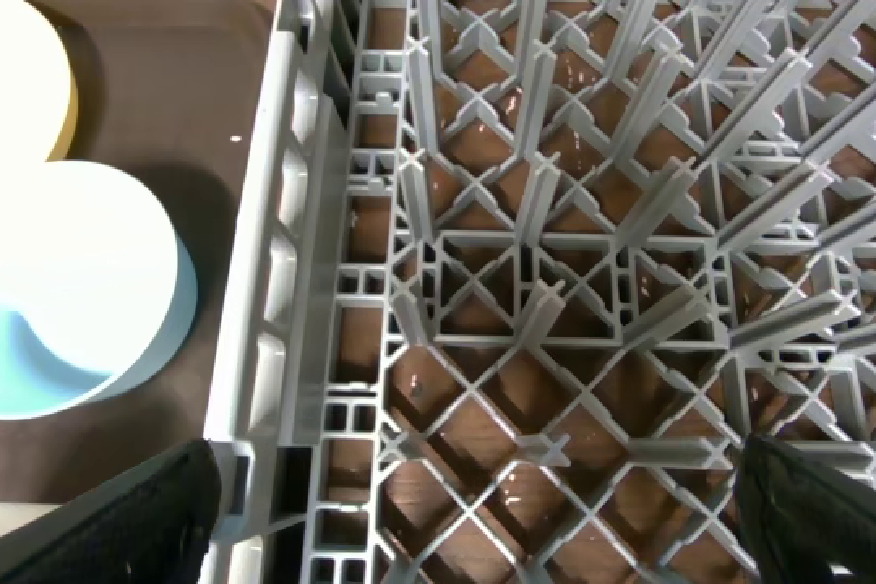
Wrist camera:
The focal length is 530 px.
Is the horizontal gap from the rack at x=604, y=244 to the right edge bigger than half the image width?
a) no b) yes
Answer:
a
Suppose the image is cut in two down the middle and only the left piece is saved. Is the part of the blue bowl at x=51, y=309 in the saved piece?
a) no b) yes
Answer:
b
